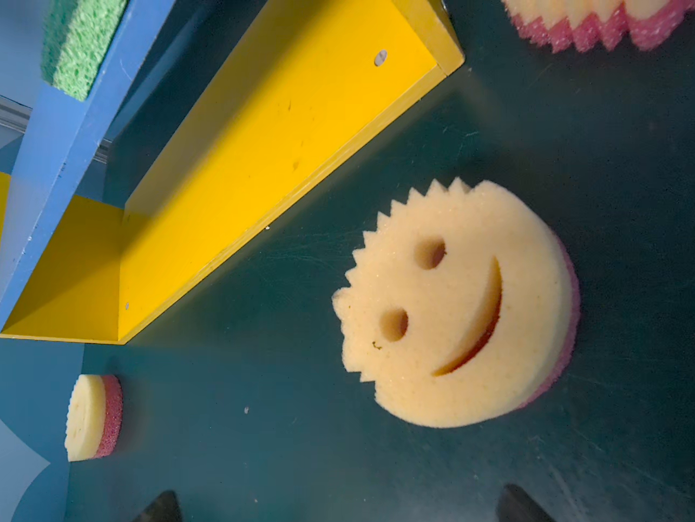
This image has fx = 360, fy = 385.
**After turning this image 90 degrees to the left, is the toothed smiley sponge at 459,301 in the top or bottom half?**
top

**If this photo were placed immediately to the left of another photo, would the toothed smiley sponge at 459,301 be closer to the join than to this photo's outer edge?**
yes

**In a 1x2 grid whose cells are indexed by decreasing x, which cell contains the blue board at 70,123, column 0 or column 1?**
column 1

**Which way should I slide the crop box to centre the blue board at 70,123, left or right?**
left

